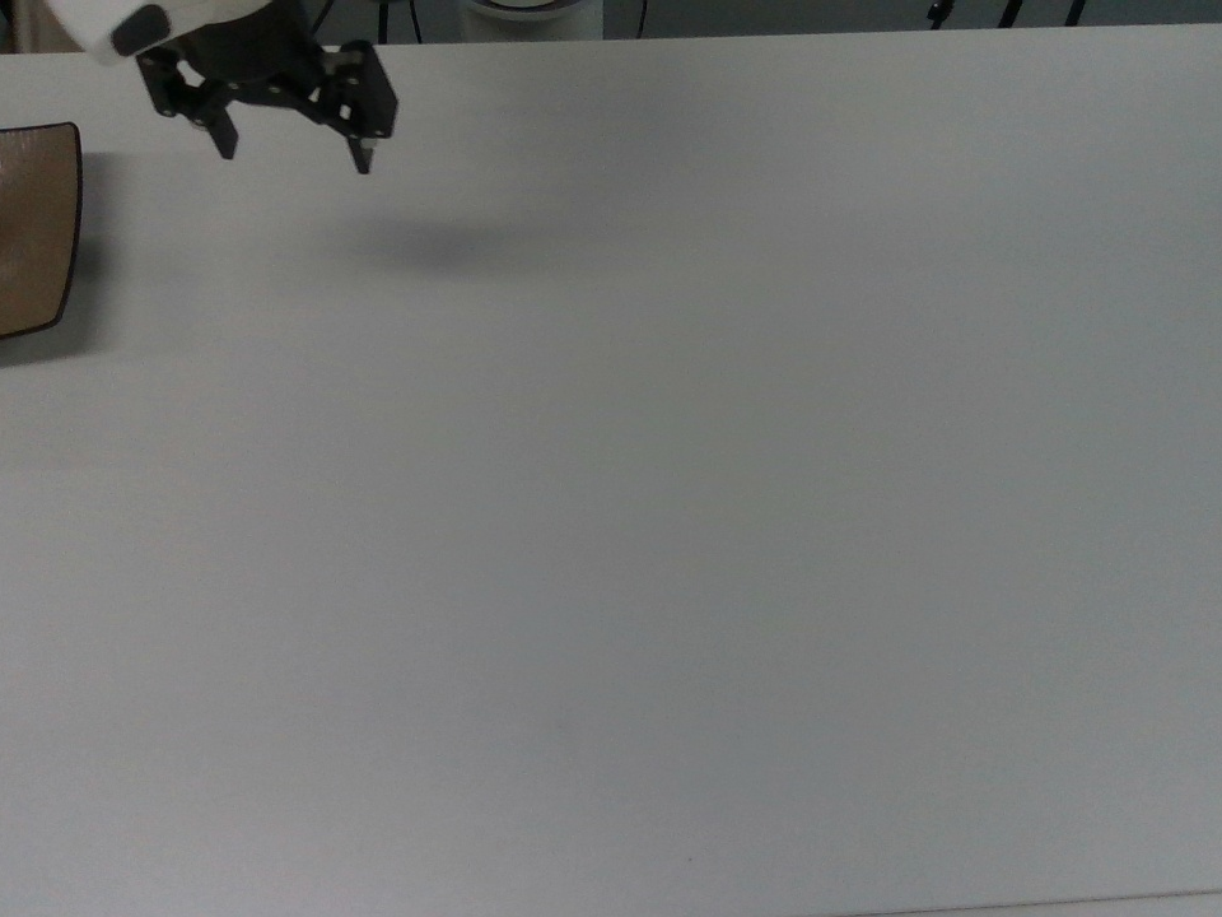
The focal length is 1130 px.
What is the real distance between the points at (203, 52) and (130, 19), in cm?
6.4
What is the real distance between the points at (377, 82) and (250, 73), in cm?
8.2
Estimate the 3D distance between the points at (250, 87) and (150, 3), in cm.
12.4
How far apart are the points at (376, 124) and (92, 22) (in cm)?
18.4
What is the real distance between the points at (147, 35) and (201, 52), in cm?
5.0
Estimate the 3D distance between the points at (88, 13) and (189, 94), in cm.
16.1
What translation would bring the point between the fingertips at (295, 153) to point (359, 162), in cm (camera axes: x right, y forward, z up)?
4.7, -1.7, -1.0
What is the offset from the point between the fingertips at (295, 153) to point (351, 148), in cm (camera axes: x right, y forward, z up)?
4.6, -3.2, -0.5
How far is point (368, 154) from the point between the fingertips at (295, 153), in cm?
5.7
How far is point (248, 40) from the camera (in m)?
0.626
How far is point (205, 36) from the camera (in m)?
0.620
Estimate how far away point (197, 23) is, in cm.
61.5
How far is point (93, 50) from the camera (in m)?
0.574
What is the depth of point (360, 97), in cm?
69.2
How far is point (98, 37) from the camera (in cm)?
57.0
